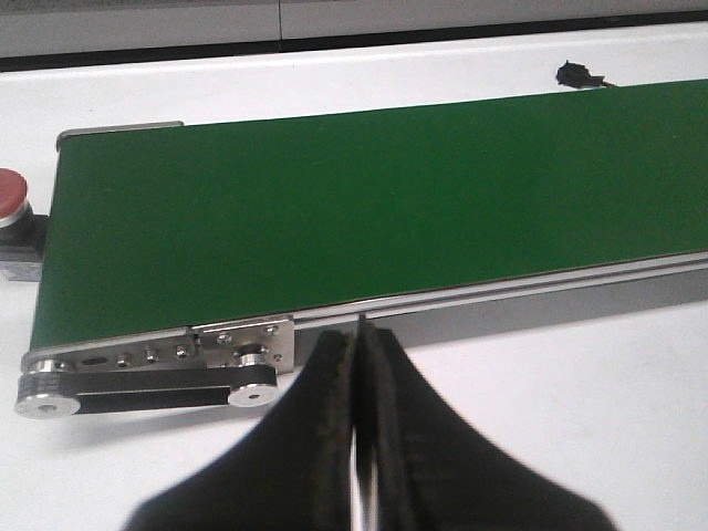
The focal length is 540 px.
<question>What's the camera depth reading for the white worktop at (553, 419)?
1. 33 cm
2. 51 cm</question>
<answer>1</answer>
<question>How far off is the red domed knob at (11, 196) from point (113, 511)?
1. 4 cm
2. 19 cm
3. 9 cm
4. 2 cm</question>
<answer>2</answer>
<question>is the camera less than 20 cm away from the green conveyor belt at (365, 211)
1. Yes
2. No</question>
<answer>2</answer>
